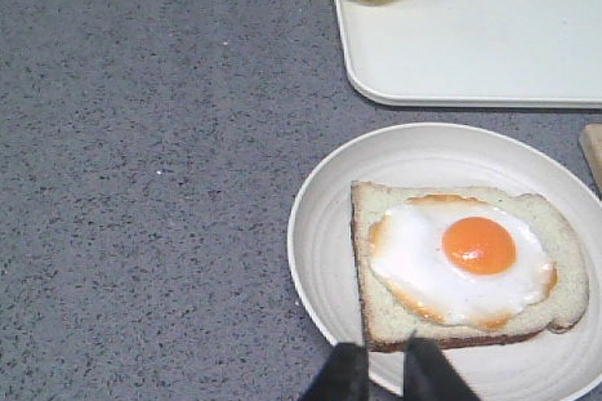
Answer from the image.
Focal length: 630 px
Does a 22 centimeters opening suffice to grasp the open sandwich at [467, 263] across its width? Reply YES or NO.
YES
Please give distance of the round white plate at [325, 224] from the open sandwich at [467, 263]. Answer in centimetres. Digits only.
8.6
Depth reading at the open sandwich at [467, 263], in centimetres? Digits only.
34.5
